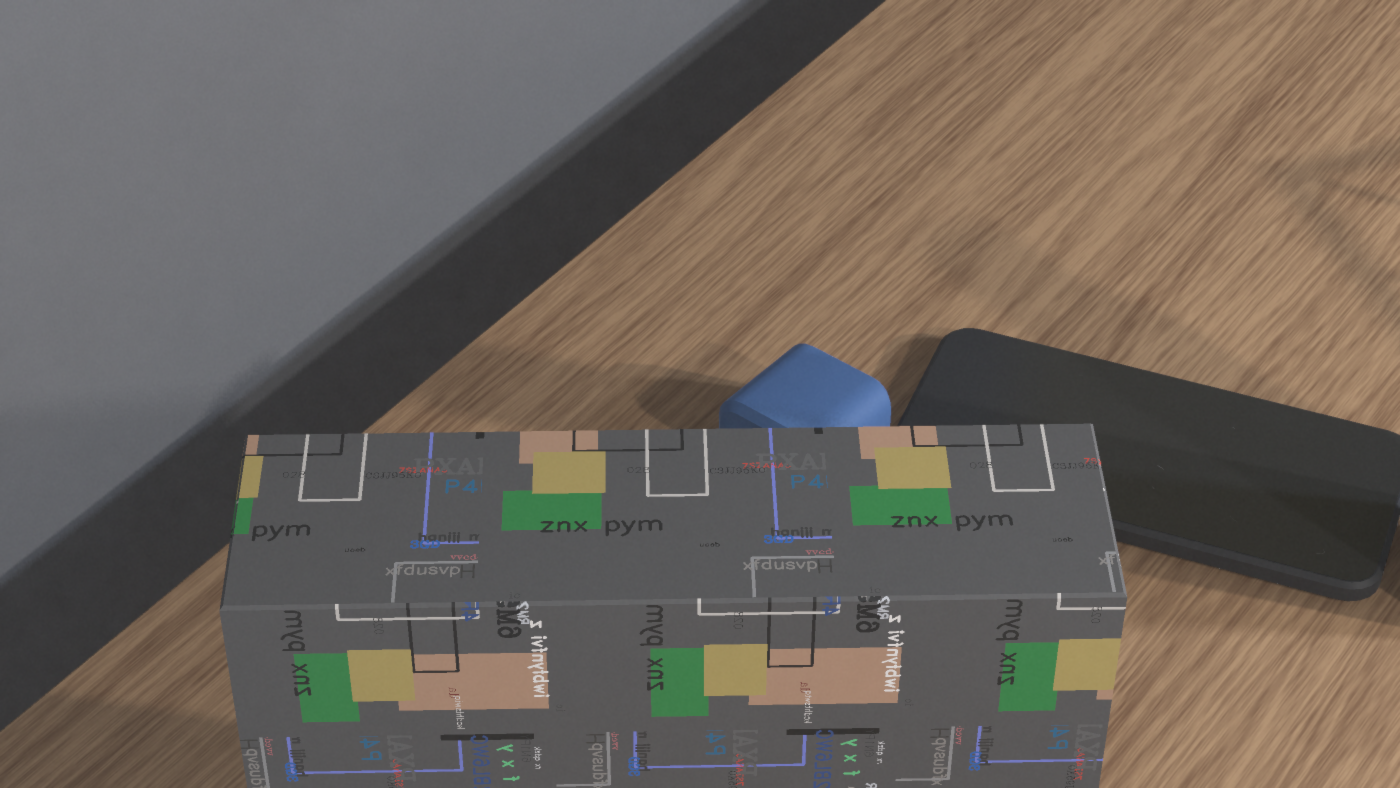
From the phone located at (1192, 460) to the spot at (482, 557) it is 32.0 cm.
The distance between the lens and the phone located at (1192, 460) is 86.2 cm.
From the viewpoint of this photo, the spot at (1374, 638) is 81.6 cm away.
